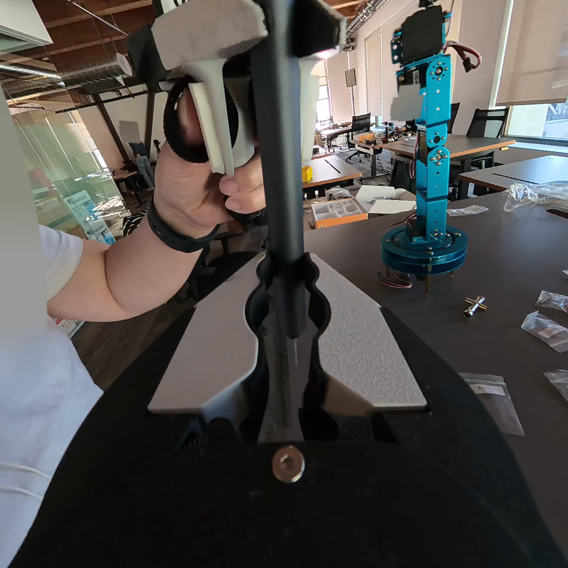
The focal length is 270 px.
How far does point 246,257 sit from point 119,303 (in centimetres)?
167.6

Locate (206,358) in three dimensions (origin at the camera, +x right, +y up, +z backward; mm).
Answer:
(-22, -21, -77)

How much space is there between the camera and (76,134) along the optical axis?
303.3 cm

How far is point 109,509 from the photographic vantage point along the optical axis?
0.047m

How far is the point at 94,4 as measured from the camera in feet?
12.761

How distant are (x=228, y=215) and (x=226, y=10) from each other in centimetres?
15.4

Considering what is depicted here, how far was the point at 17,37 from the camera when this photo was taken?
2562mm

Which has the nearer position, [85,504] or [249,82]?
[85,504]

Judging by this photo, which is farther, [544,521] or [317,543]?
[544,521]

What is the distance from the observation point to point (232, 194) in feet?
0.616

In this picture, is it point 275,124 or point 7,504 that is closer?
point 275,124

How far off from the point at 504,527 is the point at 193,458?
54 mm

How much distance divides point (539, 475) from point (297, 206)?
11.20 inches

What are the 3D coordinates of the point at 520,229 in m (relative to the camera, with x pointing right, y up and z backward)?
(0.469, 0.110, -0.512)

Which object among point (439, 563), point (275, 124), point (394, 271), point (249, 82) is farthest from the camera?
point (394, 271)

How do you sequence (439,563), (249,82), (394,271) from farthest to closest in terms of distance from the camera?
1. (394,271)
2. (249,82)
3. (439,563)

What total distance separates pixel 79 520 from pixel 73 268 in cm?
34.2

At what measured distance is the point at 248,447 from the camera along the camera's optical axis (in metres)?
0.054

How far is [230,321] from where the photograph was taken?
0.295ft

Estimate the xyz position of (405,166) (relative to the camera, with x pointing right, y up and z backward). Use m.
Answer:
(1.684, 1.642, -3.608)

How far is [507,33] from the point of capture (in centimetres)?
344.8

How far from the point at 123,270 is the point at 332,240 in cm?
45.1

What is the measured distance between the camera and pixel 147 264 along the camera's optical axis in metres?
0.304
